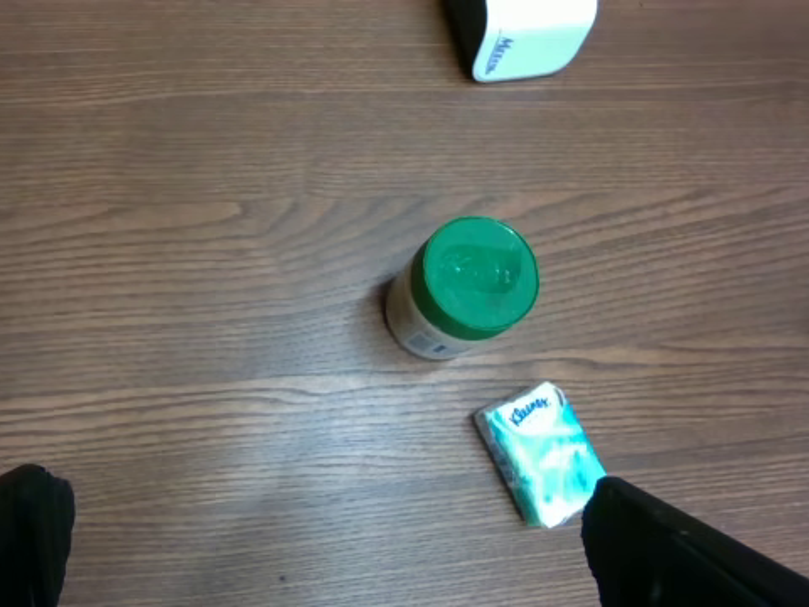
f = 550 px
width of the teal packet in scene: 55 mm
